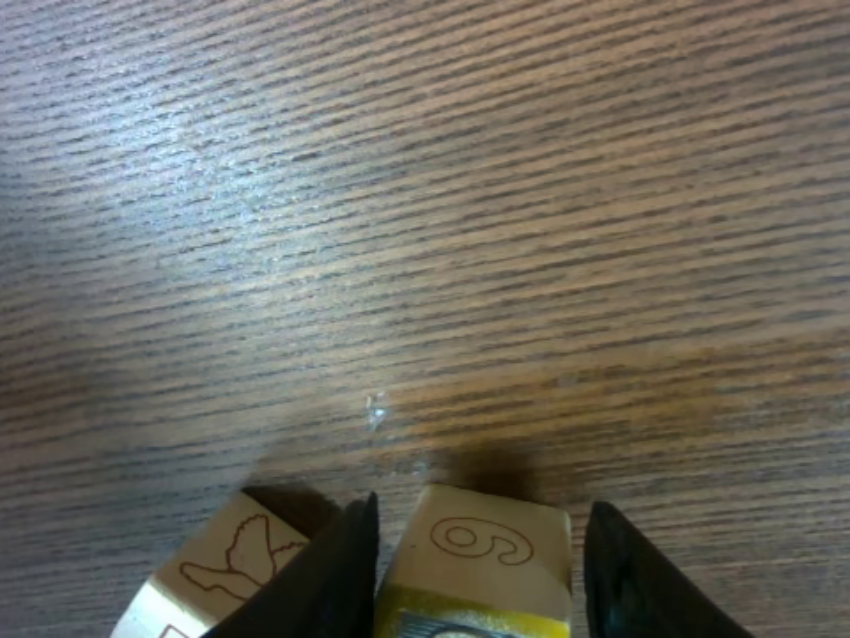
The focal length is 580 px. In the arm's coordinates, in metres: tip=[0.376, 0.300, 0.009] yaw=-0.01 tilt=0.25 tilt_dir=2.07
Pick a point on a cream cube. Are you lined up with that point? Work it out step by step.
Cream cube: at (232, 557)
Where the gripper would land: (480, 528)
Offset right in the image ≈ -0.047 m
Offset up in the image ≈ -0.011 m
Image right, in the arm's axes = (cos(yaw), sin(yaw)) = (cos(-0.01), sin(-0.01)) = (1.000, -0.010)
Image up, in the arm's axes = (-sin(yaw), cos(yaw)) = (0.010, 1.000)
Move = offset right × image right + offset up × image up = -0.047 × (1.000, -0.010) + (-0.011) × (0.010, 1.000) = (-0.047, -0.011) m
Goal = tip + move = (0.376, 0.300) + (-0.047, -0.011) = (0.329, 0.289) m
Distance to move = √((-0.047)² + (-0.011)²) = 0.048 m
Lined up (within 0.02 m)? 0.048 ≥ 0.02, so no
